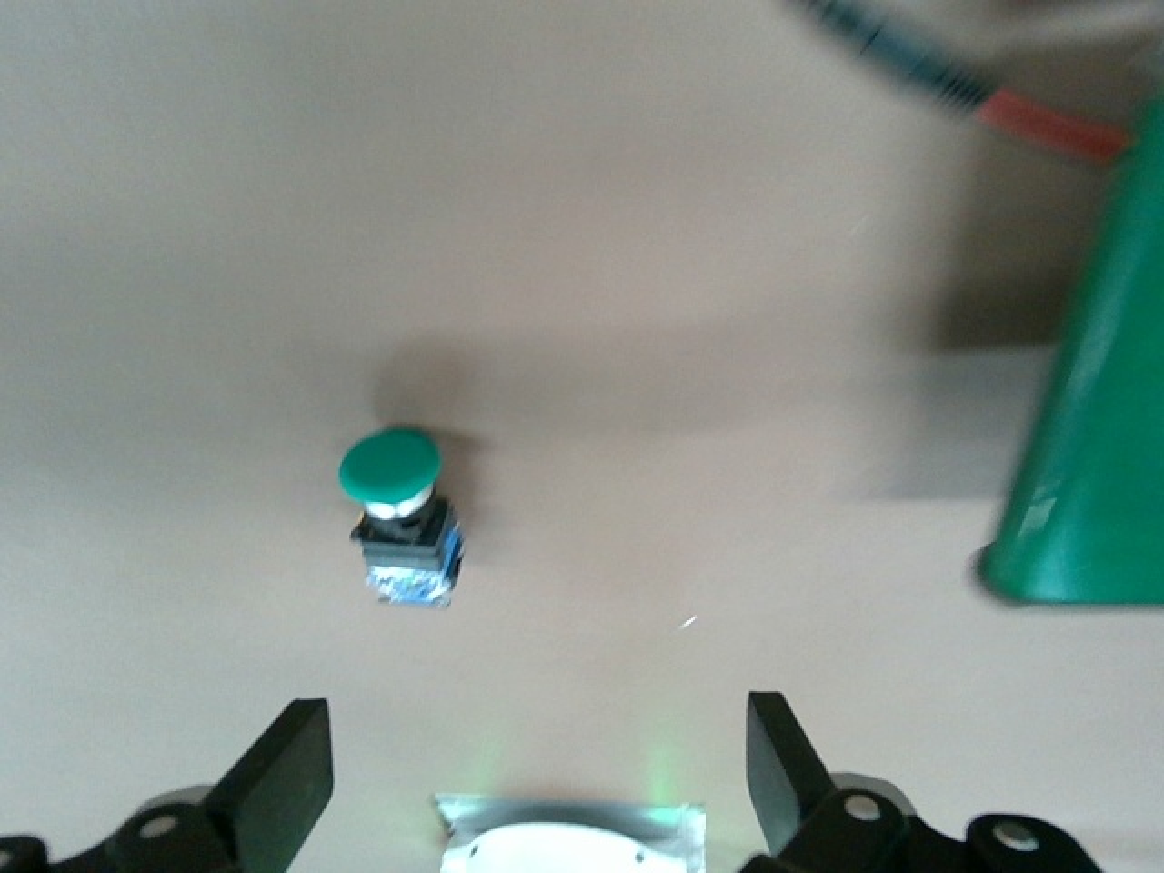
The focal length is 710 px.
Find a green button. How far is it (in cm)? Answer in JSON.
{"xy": [393, 464], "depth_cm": 26.8}
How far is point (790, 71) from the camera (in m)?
0.19
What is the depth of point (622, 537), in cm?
31.3
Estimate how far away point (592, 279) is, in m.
0.23
